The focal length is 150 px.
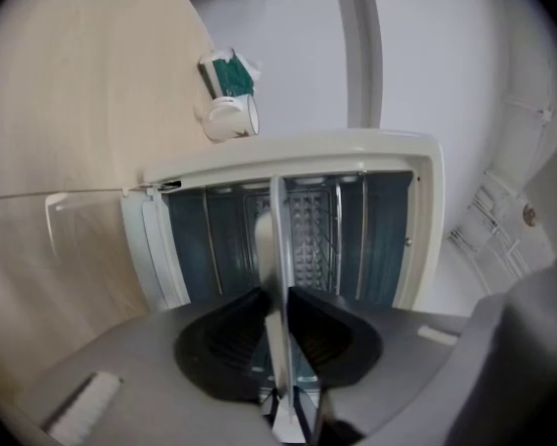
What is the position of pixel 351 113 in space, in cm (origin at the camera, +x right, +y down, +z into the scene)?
(47.2, -69.2, 79.0)

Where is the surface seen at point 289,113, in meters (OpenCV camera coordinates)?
(0.072, -0.681, 0.818)

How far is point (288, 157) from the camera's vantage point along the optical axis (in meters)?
0.089

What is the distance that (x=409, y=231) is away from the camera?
103 millimetres

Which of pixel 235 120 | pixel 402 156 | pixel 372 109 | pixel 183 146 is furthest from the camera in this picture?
pixel 372 109

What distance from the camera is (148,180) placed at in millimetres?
102

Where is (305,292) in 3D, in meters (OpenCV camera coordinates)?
(0.016, 0.042, 0.088)

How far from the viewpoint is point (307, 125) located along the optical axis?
2.836 ft

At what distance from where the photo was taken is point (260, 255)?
0.316ft

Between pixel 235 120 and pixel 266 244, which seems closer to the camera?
pixel 266 244

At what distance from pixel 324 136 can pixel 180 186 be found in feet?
0.370

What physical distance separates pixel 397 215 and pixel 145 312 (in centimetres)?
24.9

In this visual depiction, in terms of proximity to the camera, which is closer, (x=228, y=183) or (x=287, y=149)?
(x=287, y=149)

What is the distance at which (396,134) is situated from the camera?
7.9 cm

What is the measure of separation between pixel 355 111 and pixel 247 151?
3.553ft

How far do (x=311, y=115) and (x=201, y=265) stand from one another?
102.2 cm

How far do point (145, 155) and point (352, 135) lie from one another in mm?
190

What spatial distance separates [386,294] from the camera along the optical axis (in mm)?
133

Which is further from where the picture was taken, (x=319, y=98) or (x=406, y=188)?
(x=319, y=98)

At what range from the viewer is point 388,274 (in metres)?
0.126

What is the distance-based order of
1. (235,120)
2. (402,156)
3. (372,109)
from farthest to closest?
(372,109)
(235,120)
(402,156)

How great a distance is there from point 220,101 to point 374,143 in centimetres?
22.2

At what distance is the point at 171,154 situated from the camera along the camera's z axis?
157 mm
